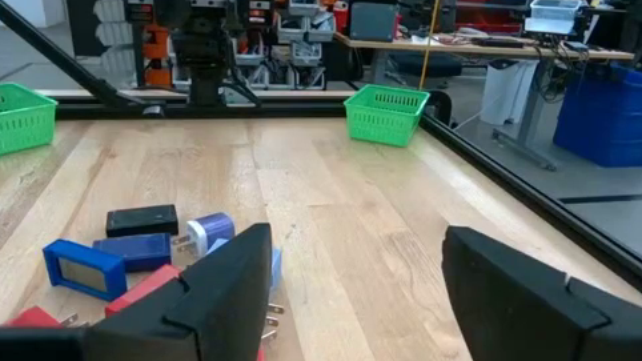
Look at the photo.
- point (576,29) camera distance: 269.4 cm
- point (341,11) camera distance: 235.8 cm
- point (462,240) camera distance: 9.4 cm
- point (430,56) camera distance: 286.5 cm
